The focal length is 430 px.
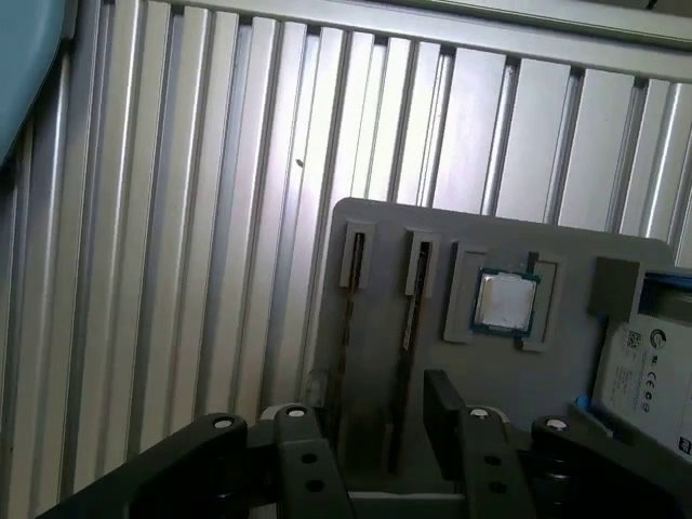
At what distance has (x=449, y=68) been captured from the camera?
0.251 m

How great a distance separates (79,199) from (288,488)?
0.245 meters

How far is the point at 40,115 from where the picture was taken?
0.249 metres

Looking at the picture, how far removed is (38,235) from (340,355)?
19.7cm

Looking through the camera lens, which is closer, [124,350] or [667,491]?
[667,491]

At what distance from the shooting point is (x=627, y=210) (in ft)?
0.852

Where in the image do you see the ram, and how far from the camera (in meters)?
(410, 325), 0.251 meters

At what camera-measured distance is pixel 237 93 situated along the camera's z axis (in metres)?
0.251

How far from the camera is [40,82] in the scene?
0.225 m

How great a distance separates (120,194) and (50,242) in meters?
0.053

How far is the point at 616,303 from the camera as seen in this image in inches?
9.12

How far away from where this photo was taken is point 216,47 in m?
0.248

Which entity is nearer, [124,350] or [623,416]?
[623,416]

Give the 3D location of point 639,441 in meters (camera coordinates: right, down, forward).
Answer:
(0.151, 0.091, 0.218)

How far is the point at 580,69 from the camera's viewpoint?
0.252 m

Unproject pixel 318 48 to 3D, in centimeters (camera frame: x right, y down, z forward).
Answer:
(-1.7, -12.7, 24.9)

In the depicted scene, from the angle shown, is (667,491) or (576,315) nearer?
(667,491)

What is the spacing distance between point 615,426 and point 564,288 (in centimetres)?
8.1
